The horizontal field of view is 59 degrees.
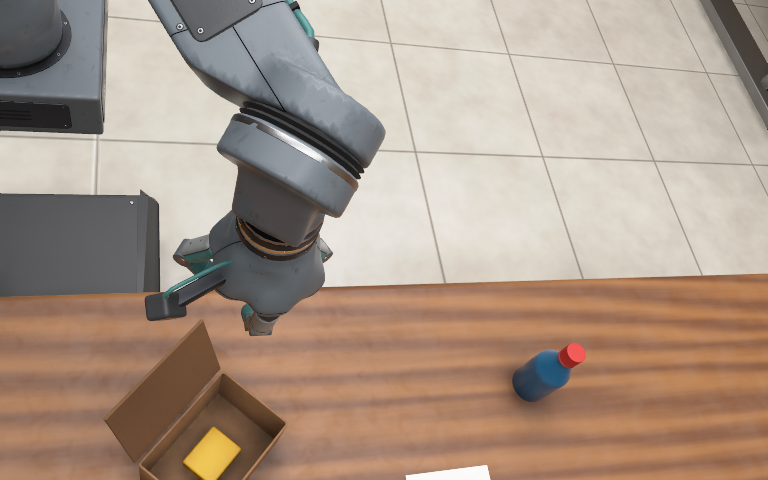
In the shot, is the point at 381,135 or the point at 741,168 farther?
the point at 741,168

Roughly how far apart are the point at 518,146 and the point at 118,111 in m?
1.358

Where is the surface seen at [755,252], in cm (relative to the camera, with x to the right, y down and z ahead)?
(139.8, 4.7, 254.0)

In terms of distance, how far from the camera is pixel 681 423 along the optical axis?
114.0 centimetres

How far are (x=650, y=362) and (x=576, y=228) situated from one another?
3.946 ft

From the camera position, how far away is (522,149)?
2455mm

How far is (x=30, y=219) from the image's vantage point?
5.039 feet

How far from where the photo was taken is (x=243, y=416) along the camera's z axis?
937mm

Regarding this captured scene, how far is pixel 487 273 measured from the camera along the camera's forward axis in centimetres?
214.1

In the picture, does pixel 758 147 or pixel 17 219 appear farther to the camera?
pixel 758 147

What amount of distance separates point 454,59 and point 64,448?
82.24 inches

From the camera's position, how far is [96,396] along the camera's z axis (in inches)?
35.35

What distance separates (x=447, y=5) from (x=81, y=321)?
2.192 meters

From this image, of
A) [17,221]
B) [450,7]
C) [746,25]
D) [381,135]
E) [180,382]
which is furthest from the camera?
[746,25]

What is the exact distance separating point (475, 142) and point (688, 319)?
1.274 meters

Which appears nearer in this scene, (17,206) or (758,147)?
(17,206)

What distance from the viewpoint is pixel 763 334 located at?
4.237ft

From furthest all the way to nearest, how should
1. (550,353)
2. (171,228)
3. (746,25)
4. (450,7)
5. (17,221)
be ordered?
1. (746,25)
2. (450,7)
3. (171,228)
4. (17,221)
5. (550,353)

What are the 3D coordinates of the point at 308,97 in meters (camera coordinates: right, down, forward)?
(-0.041, -0.077, 0.363)

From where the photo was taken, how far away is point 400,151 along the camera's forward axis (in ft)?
7.496

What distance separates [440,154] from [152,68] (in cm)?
98.4

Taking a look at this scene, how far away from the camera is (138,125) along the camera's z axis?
80.32 inches

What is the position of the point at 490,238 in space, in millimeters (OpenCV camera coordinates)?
(349, -5, 2213)
